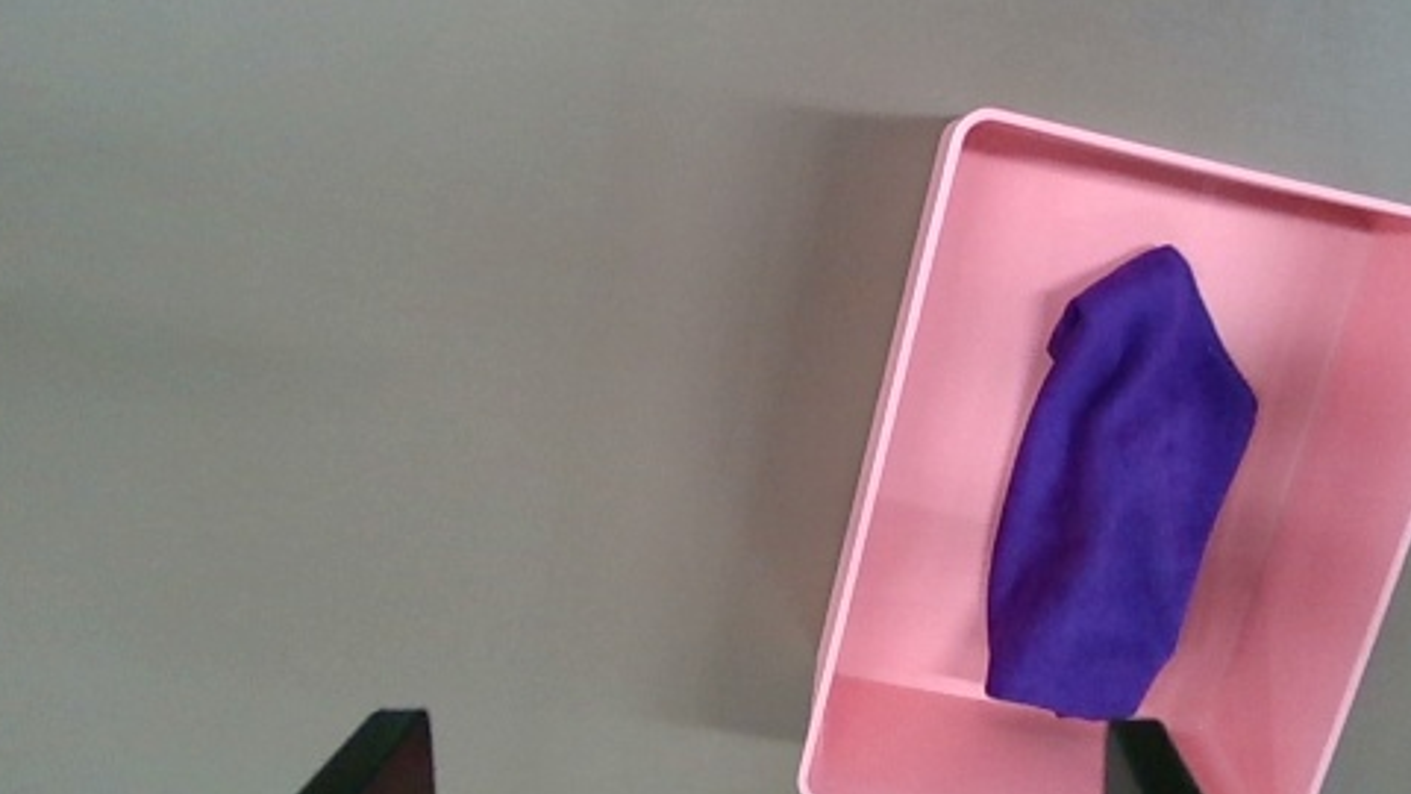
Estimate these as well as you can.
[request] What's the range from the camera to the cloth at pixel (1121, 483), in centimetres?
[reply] The camera is 56.2 cm from the cloth at pixel (1121, 483).
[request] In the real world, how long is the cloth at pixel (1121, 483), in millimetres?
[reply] 234 mm, roughly.
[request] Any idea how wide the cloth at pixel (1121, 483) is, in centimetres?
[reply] Around 10.6 cm, I'd say.
